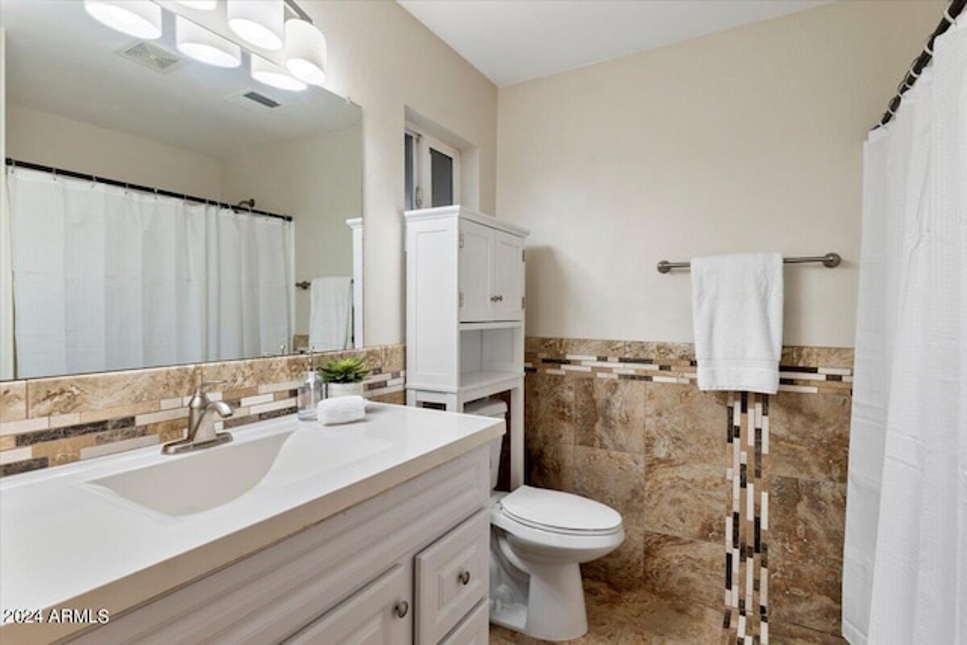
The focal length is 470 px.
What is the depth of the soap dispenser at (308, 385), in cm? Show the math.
Edge pixels: (311, 350), (307, 420)
Actual size ≈ 19.8 cm
Apparent size = sqrt((311 - 307)^2 + (420 - 350)^2) = 70 px
Distance = focal length * actual size / apparent size = 470 * 19.8 / 70 = 132.9 cm
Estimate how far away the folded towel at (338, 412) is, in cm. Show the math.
Edge pixels: (316, 413), (365, 407)
Actual size ≈ 13.2 cm
Apparent size = sqrt((365 - 316)^2 + (413 - 407)^2) = 49 px
Distance = focal length * actual size / apparent size = 470 * 13.2 / 49 = 126.6 cm
